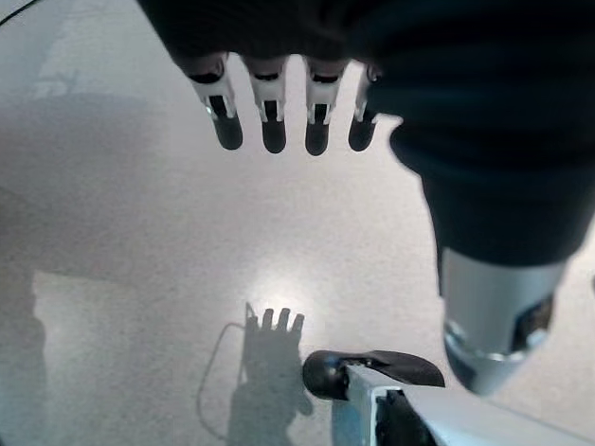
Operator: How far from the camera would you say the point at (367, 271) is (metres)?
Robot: Approx. 0.467 metres.
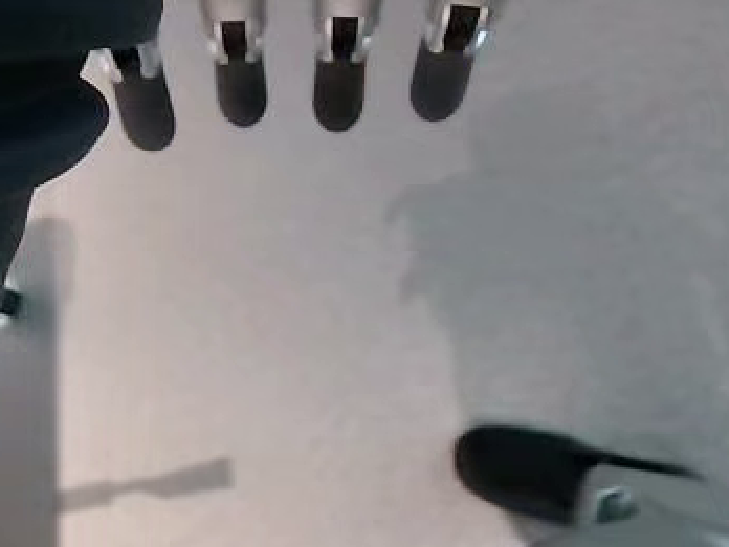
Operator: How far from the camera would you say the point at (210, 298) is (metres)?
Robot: Approx. 0.703 metres.
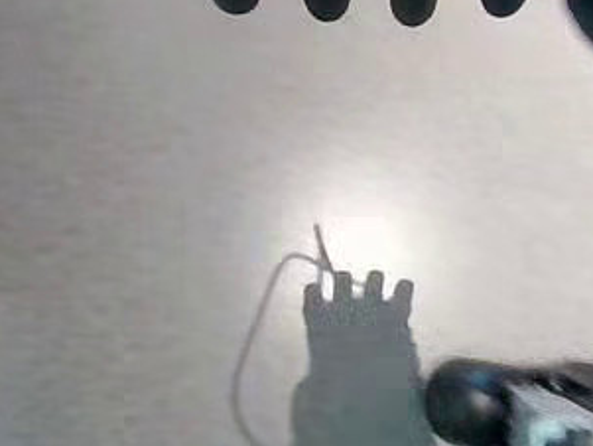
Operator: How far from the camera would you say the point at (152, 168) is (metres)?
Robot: Approx. 0.490 metres.
